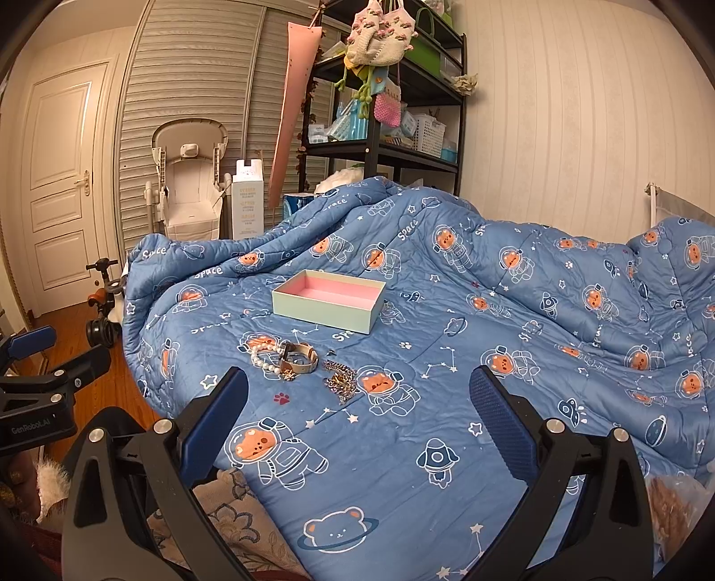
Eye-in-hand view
In terms of distance from the camera, does point [237, 461] exceed point [503, 150]? Return a boolean.
false

Point [317, 76] nearer to the lens than point [457, 324]? Return a boolean.
false

Give an estimate of the distance between point [434, 100] and point [503, 150]. Answer in mm. Tell me briefly.
Best guess: 528 mm.

Guess how far point [220, 457] is from the lens. Answer in mm. Tell me briefly.
Approximately 239 mm.

camera distance: point [438, 486] less than point [434, 100]? Return a boolean.
true

